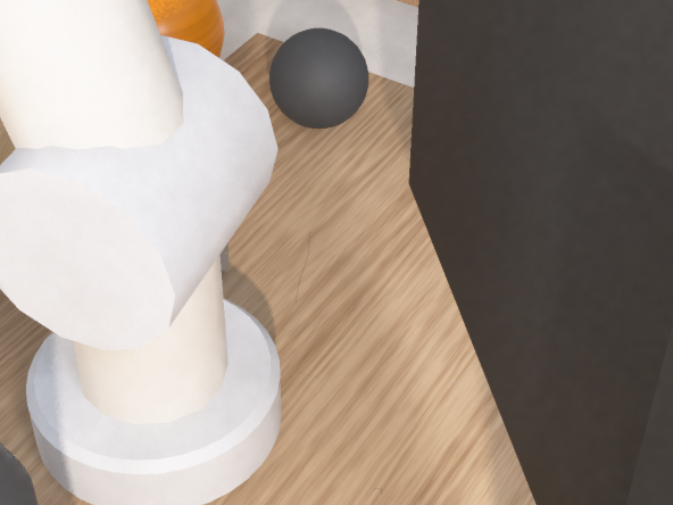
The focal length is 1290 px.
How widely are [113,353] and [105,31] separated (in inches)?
5.46

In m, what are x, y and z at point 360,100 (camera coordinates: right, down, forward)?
(0.014, -0.085, 0.726)

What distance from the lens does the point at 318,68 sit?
27.79 inches

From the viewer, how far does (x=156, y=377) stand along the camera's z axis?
1.699 ft

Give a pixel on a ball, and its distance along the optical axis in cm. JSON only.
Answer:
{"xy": [318, 77], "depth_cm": 70.6}

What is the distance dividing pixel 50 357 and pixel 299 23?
345 millimetres

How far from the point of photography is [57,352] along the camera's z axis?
56.6 centimetres

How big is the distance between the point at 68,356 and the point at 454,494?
0.18 meters

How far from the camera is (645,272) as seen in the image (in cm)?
32.4

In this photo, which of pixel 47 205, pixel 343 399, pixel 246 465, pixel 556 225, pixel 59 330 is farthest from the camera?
pixel 343 399

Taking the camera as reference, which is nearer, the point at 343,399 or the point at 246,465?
the point at 246,465

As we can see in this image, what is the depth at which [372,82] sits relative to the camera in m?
0.78

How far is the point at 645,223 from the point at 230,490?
281 mm

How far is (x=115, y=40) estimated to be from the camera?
1.421 ft

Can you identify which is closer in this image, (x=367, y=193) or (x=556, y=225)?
(x=556, y=225)

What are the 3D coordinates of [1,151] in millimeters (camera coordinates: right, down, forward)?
(-444, -133, 1723)

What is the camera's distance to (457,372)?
606 mm

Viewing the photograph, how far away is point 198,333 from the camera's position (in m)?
0.52
